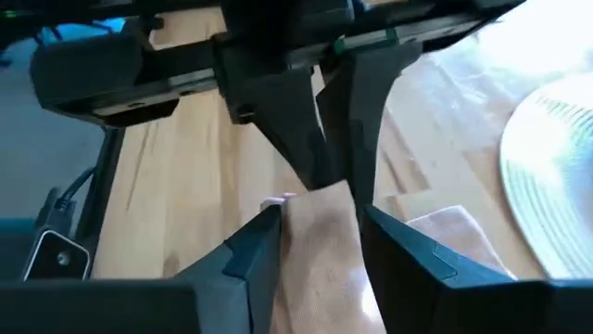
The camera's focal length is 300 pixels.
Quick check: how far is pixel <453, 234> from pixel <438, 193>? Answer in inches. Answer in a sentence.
Pixel <453, 234> and pixel <438, 193> are 1.5 inches apart.

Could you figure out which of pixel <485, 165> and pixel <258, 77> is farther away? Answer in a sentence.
Of the pair pixel <485, 165> and pixel <258, 77>, the one farther out is pixel <485, 165>.

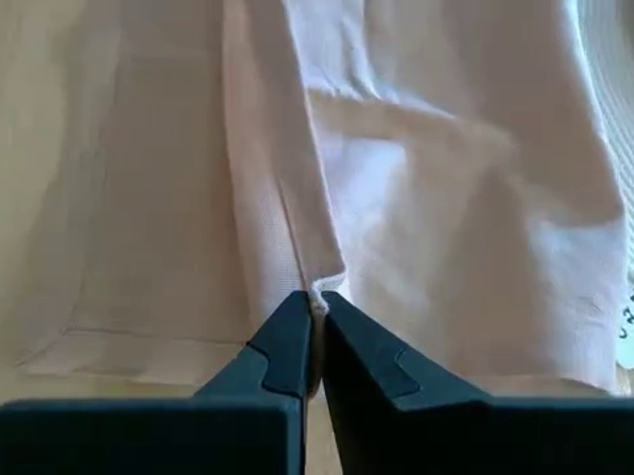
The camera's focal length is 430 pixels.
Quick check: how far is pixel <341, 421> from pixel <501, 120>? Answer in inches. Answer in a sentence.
Pixel <341, 421> and pixel <501, 120> are 6.6 inches apart.

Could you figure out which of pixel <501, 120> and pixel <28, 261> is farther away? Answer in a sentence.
Of the pair pixel <501, 120> and pixel <28, 261>, the one farther out is pixel <501, 120>.

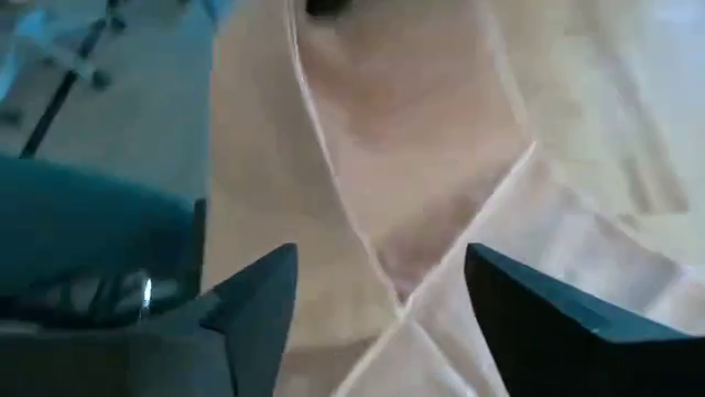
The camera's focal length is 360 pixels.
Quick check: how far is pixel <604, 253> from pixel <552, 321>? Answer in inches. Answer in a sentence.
Pixel <604, 253> and pixel <552, 321> are 7.2 inches apart.

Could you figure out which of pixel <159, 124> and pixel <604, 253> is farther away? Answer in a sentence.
Of the pair pixel <159, 124> and pixel <604, 253>, the one farther out is pixel <159, 124>.

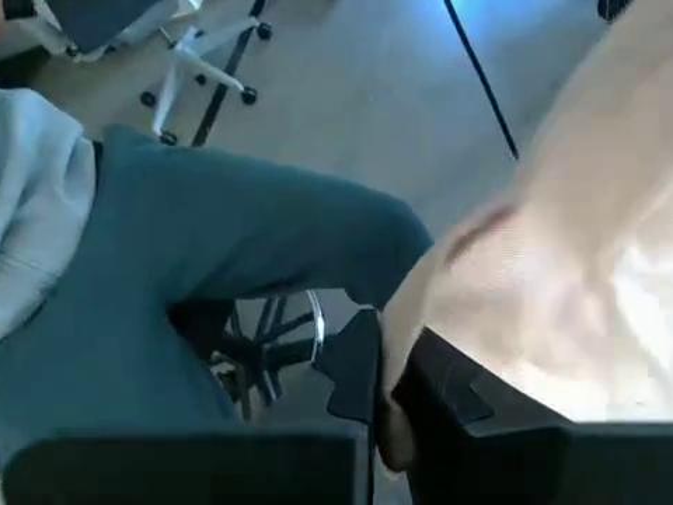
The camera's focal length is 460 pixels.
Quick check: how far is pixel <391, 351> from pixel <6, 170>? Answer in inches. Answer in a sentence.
Pixel <391, 351> and pixel <6, 170> are 19.3 inches apart.

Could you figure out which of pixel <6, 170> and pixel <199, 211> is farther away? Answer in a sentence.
Of the pair pixel <6, 170> and pixel <199, 211>, the one farther out is pixel <199, 211>.

